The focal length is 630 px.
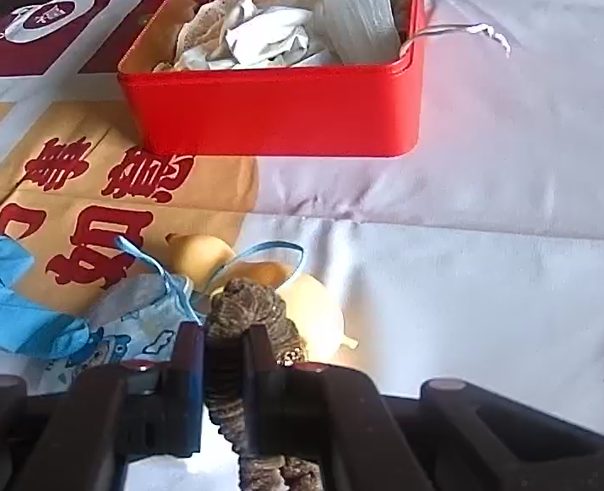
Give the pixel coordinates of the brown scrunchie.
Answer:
(247,308)

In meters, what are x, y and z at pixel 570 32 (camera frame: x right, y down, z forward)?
(0.206, -0.153, 0.423)

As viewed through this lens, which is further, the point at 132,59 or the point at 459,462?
the point at 132,59

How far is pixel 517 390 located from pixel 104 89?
1.243 ft

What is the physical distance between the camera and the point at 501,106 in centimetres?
38.0

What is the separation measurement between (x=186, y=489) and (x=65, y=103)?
0.342m

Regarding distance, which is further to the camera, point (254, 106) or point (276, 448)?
point (254, 106)

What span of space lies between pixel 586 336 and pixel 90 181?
12.18 inches

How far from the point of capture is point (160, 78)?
35.2cm

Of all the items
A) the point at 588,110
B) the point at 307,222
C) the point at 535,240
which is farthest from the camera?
the point at 588,110

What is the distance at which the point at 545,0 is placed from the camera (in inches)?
17.98

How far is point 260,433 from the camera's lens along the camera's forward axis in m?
0.096

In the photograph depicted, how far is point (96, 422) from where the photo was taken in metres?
0.076

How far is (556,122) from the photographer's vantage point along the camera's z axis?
0.363 meters

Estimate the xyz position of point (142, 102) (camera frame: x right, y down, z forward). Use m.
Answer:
(-0.097, -0.087, 0.370)

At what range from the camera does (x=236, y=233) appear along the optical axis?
334 millimetres

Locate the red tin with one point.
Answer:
(281, 113)

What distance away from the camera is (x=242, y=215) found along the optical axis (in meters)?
0.343

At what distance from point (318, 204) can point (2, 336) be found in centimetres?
18.5
